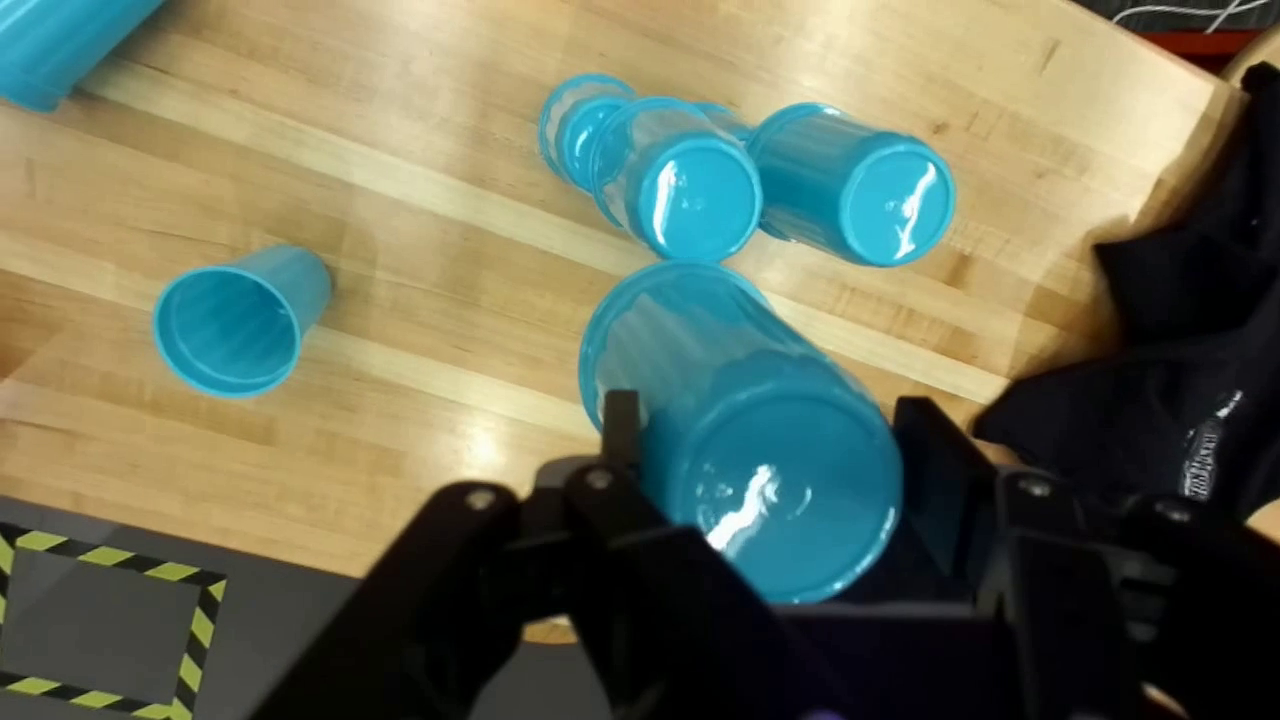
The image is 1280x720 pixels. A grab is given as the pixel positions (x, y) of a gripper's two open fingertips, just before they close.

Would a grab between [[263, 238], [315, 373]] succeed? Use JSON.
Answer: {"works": true}

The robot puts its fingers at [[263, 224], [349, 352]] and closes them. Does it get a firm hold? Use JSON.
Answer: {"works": false, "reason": "slips"}

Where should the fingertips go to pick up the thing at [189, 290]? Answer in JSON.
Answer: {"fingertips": [[188, 256], [300, 379]]}

